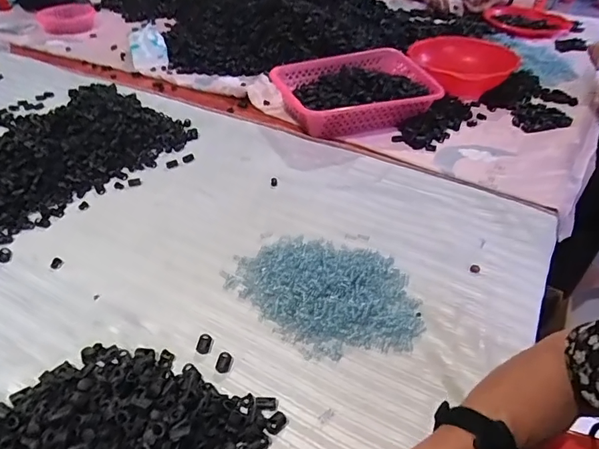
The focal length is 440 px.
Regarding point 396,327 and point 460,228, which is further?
point 460,228

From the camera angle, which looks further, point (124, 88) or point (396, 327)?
point (124, 88)

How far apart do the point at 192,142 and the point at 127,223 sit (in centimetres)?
23.0

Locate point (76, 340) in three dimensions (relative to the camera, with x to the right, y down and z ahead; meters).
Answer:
(-0.244, 0.127, 0.484)

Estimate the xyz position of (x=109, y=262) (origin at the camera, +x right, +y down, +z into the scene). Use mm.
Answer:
(-250, 51, 581)

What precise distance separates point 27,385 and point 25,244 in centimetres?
23.4

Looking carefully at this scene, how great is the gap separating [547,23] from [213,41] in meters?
1.145

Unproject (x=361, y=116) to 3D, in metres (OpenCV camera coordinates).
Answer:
(0.119, -0.207, 0.848)

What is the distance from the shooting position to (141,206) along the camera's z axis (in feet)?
2.237

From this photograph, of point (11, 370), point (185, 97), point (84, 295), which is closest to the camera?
point (11, 370)

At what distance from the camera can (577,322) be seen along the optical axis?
1215 mm

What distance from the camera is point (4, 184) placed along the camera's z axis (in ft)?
2.141

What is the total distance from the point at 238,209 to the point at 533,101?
2.568 feet

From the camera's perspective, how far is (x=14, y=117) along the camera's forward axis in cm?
87.7

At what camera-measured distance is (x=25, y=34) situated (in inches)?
47.25

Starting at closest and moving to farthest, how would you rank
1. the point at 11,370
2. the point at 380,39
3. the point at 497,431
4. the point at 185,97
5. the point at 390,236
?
the point at 497,431 → the point at 11,370 → the point at 390,236 → the point at 185,97 → the point at 380,39

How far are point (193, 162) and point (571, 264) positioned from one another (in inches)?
32.48

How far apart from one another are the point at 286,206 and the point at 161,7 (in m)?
0.989

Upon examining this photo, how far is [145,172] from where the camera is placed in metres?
0.741

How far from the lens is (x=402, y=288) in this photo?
0.560 m

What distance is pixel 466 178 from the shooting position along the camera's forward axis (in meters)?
0.771

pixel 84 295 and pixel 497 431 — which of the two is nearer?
pixel 497 431

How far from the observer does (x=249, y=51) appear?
1134 mm
